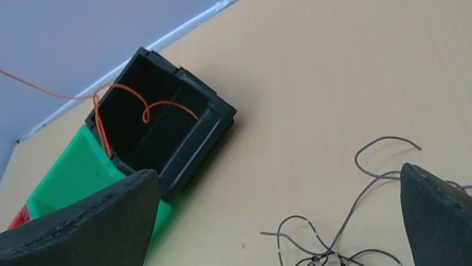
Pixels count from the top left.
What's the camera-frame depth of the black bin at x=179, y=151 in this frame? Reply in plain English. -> The range from the camera to the black bin at x=179, y=151 is 17.1 inches.
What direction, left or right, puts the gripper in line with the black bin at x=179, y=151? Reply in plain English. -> Horizontally, the black bin at x=179, y=151 is offset from the gripper to the left.
